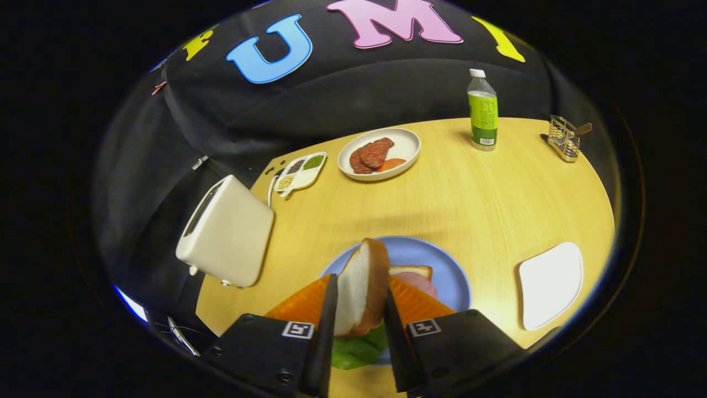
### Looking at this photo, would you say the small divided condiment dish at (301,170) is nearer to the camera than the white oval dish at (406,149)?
Nope

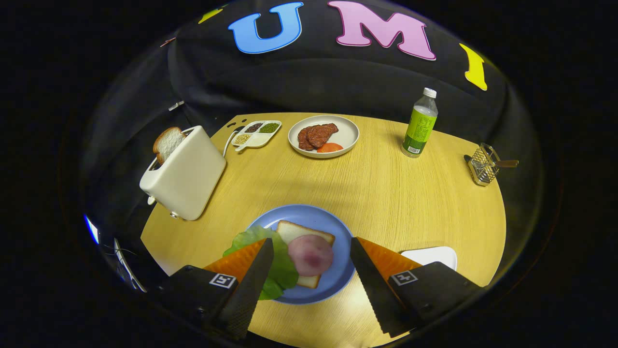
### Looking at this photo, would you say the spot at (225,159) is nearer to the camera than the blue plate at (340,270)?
Nope

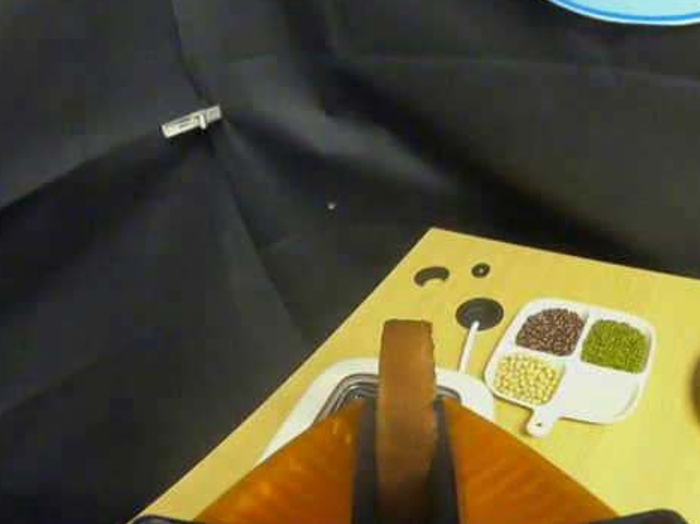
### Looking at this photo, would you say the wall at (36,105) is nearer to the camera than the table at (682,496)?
Nope

